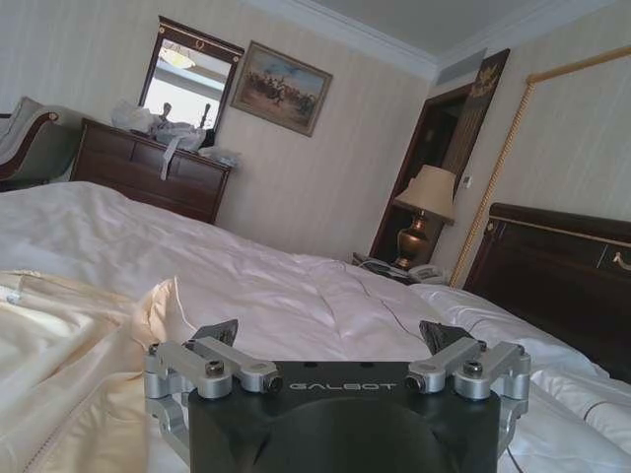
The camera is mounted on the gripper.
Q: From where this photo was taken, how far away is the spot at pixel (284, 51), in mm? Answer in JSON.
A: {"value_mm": 3574}
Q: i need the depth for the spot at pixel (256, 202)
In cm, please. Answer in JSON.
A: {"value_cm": 379.4}
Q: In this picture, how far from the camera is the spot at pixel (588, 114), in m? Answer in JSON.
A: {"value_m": 1.845}
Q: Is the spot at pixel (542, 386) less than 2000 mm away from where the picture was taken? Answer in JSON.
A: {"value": true}
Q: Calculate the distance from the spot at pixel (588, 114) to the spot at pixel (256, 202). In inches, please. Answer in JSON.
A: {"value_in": 106.7}
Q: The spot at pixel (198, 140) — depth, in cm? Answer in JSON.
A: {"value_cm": 321.9}
